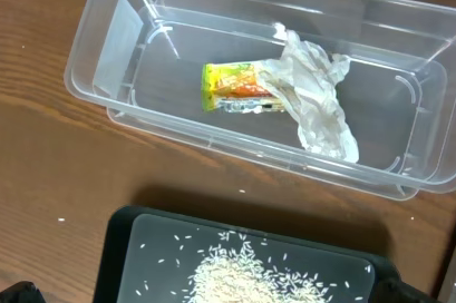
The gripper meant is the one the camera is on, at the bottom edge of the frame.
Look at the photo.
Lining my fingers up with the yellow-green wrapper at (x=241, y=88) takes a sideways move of 3.7 centimeters right.
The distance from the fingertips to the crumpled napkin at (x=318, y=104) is 26.4 centimeters.
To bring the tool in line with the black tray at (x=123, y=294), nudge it left.
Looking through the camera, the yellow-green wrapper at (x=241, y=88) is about 35.4 centimeters away.
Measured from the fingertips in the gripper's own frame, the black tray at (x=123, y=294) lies 8.5 centimeters left, 21.5 centimeters down and 21.8 centimeters forward.
